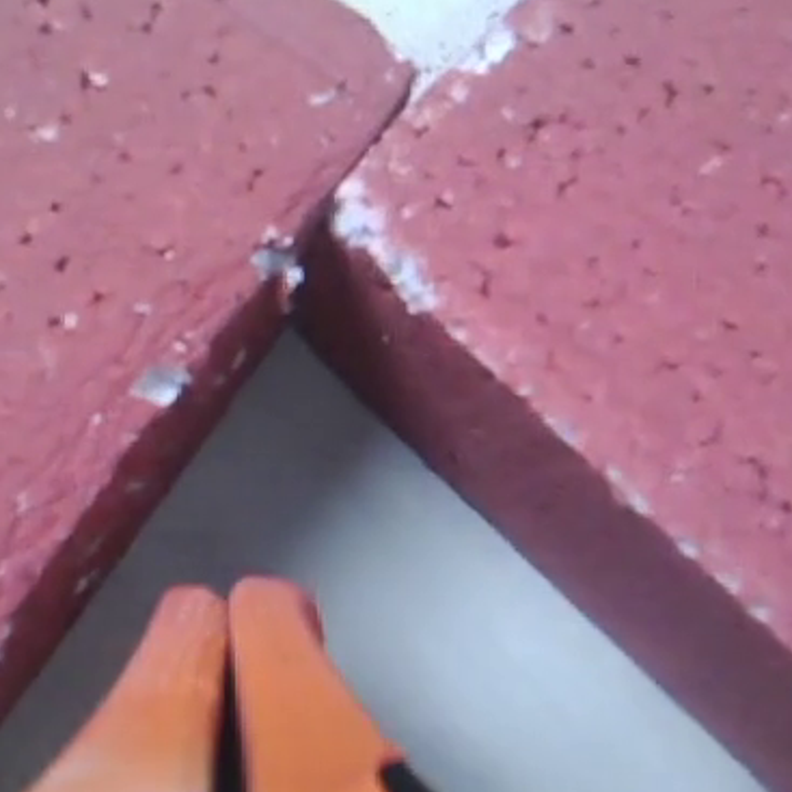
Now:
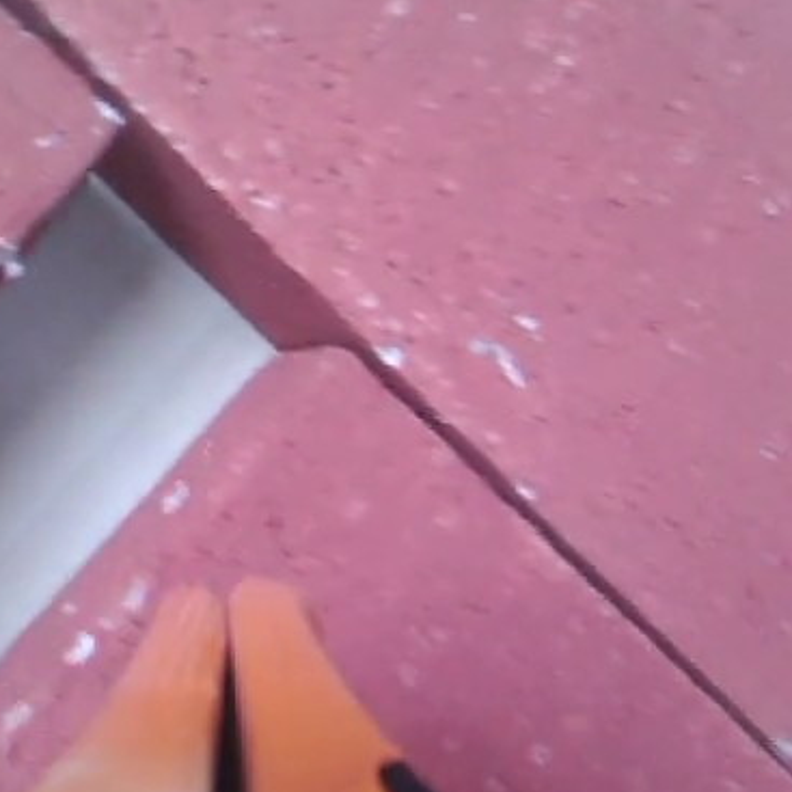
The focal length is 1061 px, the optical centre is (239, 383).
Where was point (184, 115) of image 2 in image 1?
[781, 564]
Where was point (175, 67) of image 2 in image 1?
[762, 491]
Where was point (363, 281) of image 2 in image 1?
out of view
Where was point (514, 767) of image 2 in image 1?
out of view
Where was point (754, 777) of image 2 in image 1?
out of view
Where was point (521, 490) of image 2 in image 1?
out of view
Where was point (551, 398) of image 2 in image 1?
out of view
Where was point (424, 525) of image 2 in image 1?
out of view
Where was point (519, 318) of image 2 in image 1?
out of view
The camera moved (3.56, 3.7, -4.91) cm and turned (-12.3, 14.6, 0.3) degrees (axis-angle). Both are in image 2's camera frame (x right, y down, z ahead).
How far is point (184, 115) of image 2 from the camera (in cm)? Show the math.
In image 1: (781, 564)
Lens distortion: small
Corrected for the turn = (781, 564) rotated by (12.3, -14.6, -0.3) degrees = (469, 326)
Shift in x = 469 − 184 = 285 px
Pixels from centre = 469 − 239 = 230 px
Depth = (focal length × move right − pixels from centre × move ahead) ÷ shift = (1061 × 3.56 − 230 × (-4.91)) ÷ 285 = (3777.16 − (-1129.3)) ÷ 285 = 4906.46 ÷ 285 = 17.2 cm
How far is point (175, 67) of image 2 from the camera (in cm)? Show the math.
In image 1: (762, 491)
Lens distortion: small
Corrected for the turn = (762, 491) rotated by (12.3, -14.6, -0.3) degrees = (457, 260)
Shift in x = 457 − 175 = 282 px
Pixels from centre = 457 − 239 = 218 px
Depth = (focal length × move right − pixels from centre × move ahead) ÷ shift = (1061 × 3.56 − 218 × (-4.91)) ÷ 282 = (3777.16 − (-1070.38)) ÷ 282 = 4847.54 ÷ 282 = 17.2 cm
